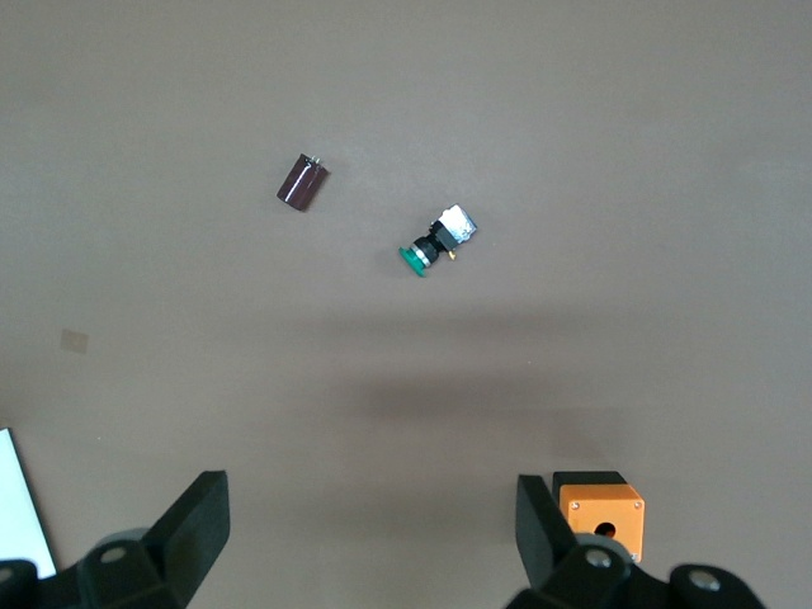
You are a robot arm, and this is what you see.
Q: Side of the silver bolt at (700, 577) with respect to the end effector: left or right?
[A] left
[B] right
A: B
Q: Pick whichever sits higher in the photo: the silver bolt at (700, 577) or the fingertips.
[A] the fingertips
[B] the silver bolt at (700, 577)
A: A
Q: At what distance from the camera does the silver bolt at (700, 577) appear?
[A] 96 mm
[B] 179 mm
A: A
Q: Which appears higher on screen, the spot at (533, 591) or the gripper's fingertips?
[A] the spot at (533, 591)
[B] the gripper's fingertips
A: B
